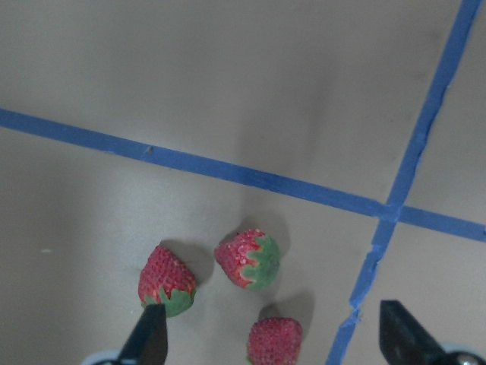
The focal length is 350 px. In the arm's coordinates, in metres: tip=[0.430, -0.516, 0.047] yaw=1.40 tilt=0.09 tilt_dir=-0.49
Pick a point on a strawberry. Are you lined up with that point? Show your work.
Strawberry: pixel (168, 283)
Spot straight below the gripper: (269, 288)
Gap right in the image ≈ -0.052 m
Gap up in the image ≈ 0.003 m
Image right, in the arm's axes = (cos(yaw), sin(yaw)) = (cos(1.40), sin(1.40)) = (0.170, 0.985)
Image up, in the arm's axes = (-sin(yaw), cos(yaw)) = (-0.985, 0.170)
Move = gap right × image right + gap up × image up = -0.052 × (0.170, 0.985) + 0.003 × (-0.985, 0.170) = (-0.012, -0.051) m
Target = tip + move = (0.430, -0.516) + (-0.012, -0.051) = (0.418, -0.567) m
Length of the move = √((-0.012)² + (-0.051)²) = 0.052 m
Lined up (within 0.02 m)? 0.052 ≥ 0.02, so no
